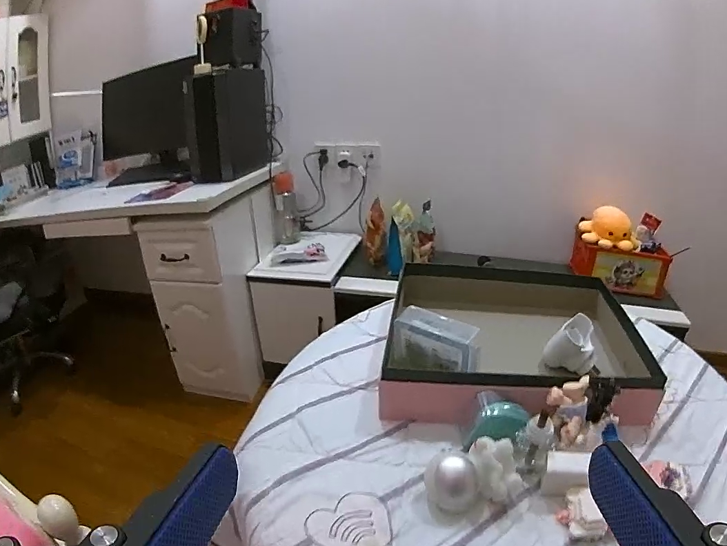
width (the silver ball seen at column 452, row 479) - 4.0 centimeters
